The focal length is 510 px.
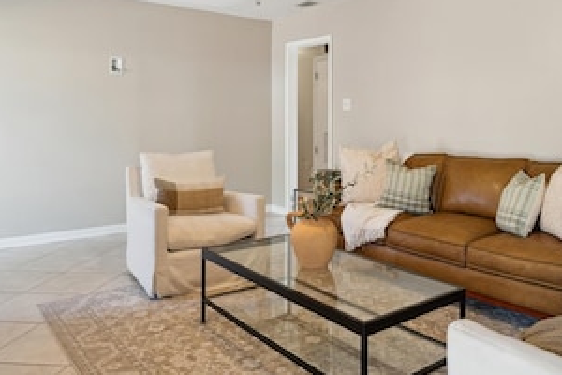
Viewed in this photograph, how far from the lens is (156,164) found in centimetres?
394

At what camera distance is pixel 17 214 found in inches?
193

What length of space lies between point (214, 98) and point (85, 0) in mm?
1603

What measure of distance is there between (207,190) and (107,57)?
2.12 meters

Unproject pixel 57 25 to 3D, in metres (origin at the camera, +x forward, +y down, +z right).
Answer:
(4.80, -1.53, -2.04)

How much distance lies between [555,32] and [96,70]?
4.09 m

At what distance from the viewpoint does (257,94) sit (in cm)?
602

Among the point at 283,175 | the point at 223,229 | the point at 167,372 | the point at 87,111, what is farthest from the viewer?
the point at 283,175

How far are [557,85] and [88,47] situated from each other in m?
4.16

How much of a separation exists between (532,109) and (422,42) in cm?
119

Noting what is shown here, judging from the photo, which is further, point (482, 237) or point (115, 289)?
point (115, 289)

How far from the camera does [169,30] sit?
5.34m

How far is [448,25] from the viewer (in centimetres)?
392

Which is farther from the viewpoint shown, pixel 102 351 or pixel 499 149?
pixel 499 149

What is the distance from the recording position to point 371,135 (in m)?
4.78

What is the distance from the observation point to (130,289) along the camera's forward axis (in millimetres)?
3682

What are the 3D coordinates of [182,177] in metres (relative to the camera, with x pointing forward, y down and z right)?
(3.96, -0.11, -0.71)

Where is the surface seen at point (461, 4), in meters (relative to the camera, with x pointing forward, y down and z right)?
(3.79, -1.48, 1.47)

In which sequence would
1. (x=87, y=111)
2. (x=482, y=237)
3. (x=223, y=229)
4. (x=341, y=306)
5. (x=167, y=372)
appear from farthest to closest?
(x=87, y=111)
(x=223, y=229)
(x=482, y=237)
(x=167, y=372)
(x=341, y=306)

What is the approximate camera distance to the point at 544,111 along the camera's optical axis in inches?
131

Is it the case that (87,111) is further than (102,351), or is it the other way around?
(87,111)

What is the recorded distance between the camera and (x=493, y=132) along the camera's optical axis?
12.1 ft

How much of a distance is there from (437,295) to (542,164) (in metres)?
1.66
